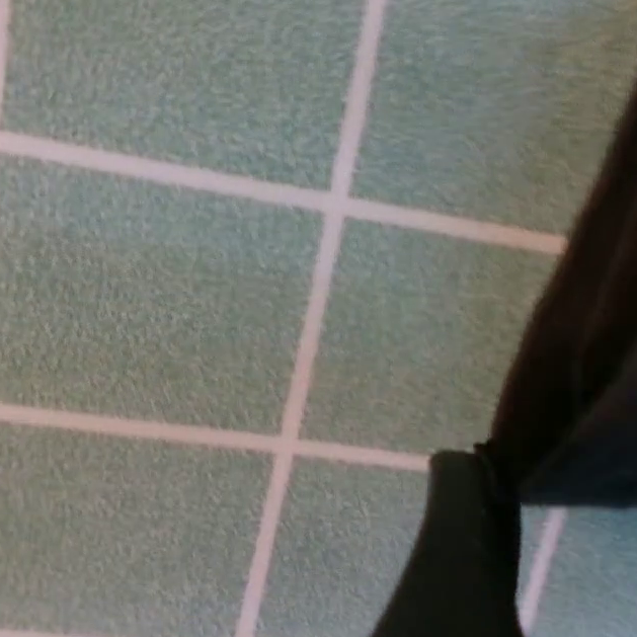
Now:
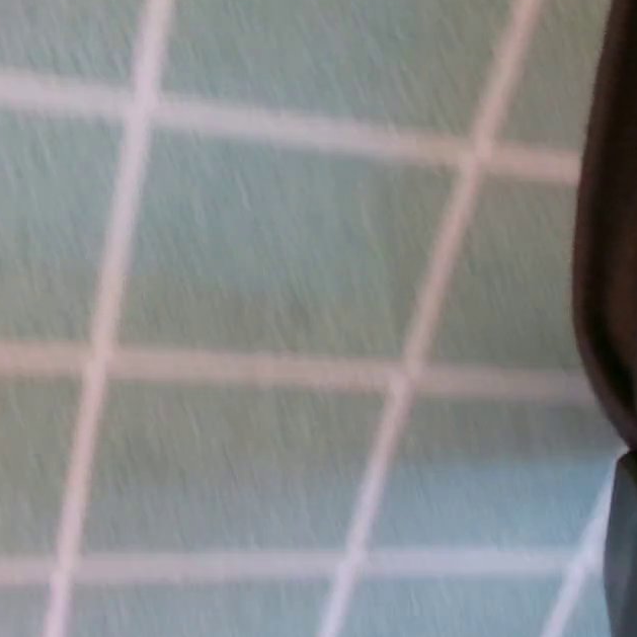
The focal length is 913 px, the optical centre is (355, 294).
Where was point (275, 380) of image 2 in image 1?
hidden
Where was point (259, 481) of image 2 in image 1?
hidden
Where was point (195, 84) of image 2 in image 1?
[383, 182]
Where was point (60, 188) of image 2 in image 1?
[261, 272]
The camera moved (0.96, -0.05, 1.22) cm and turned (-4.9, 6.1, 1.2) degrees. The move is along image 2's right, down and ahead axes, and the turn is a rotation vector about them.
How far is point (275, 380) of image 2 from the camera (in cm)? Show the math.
Match in image 1: hidden, so can't triangulate
Estimated depth ≈ 13.6 cm
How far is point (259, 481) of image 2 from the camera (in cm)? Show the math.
Match in image 1: hidden, so can't triangulate
Estimated depth ≈ 14.4 cm
